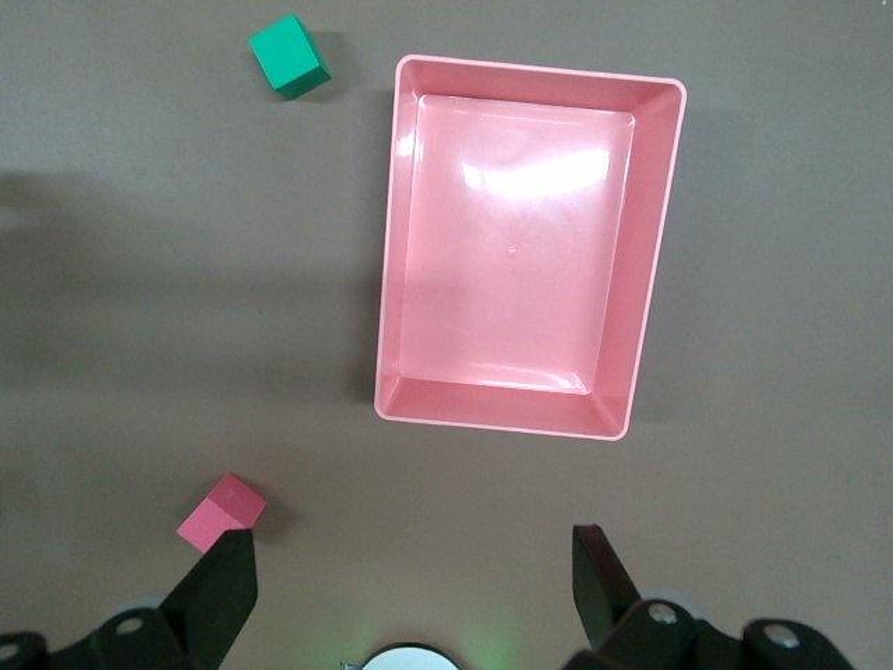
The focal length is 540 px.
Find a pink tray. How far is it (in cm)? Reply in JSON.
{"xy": [649, 267], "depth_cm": 48.6}
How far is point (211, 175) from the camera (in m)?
0.562
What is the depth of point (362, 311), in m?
0.593
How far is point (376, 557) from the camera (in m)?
0.667
